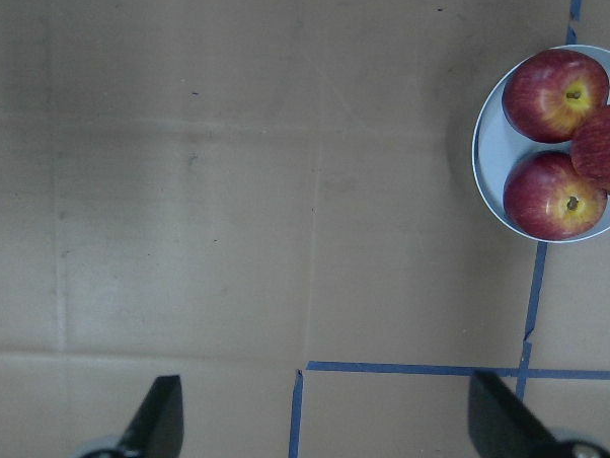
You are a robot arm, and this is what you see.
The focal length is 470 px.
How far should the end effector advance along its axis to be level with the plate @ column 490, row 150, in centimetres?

About 30.0 centimetres.

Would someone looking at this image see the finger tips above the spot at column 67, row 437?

Yes.

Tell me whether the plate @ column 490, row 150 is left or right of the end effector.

Right.

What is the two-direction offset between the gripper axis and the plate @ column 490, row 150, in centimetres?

Right by 18.2 centimetres, up by 9.3 centimetres.

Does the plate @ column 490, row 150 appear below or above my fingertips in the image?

Above.

